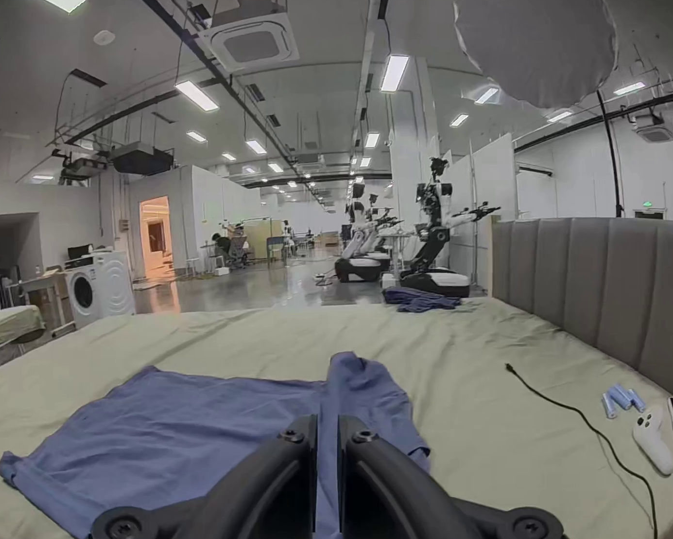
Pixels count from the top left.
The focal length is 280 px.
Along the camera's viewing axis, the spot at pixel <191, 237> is 23.0 feet out.
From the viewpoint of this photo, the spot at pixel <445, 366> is 1.8 feet away.
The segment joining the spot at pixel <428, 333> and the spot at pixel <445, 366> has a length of 0.7 feet.
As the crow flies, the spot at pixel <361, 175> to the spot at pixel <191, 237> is 17.2 feet.
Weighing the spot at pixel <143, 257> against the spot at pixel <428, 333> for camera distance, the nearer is the spot at pixel <428, 333>.
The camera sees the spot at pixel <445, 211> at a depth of 8.3 feet.
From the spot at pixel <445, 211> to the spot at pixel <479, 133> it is 25.1 feet.
